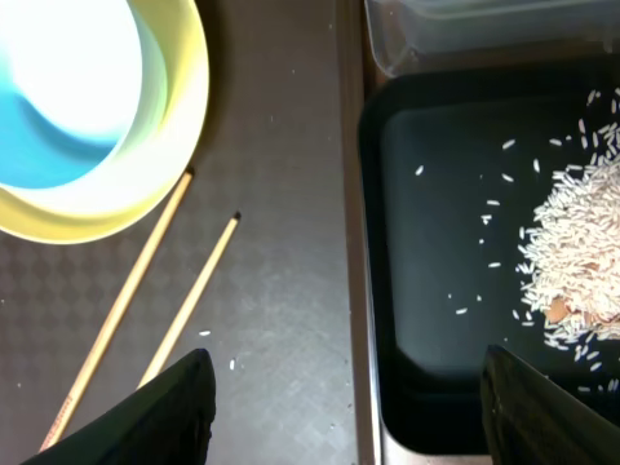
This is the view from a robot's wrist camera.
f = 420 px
Find the distance between the spot at x=257, y=235 and the camera. Report lengths in centimeters. No need to be exact. Answer in JSON.
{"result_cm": 25}

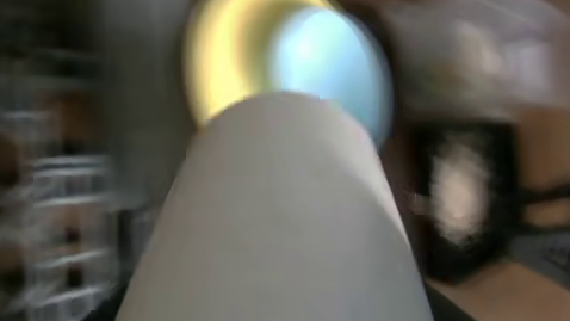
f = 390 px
Find the distance between the spot at x=411, y=164 and the camera. Report lengths in centimeters. No need to be exact. Answer in JSON.
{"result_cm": 46}

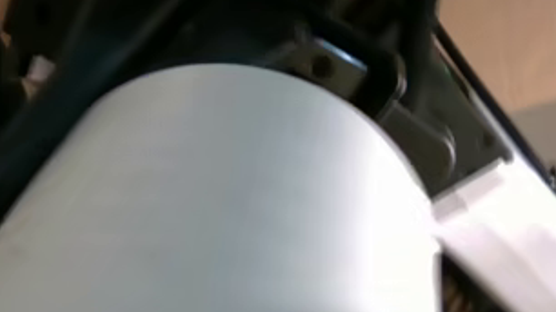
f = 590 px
Find the distance between the spot at x=518, y=187 and the camera. Report lengths in centimeters. No need to be exact. Answer in JSON.
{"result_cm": 28}

